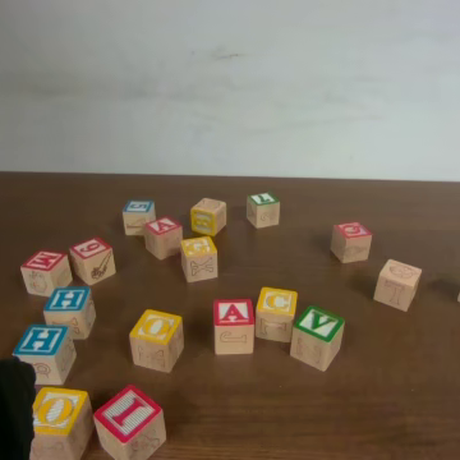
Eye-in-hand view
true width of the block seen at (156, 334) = 1.7 inches
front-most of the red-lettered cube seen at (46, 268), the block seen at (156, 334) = the block
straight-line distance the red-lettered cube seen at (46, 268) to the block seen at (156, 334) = 5.3 inches
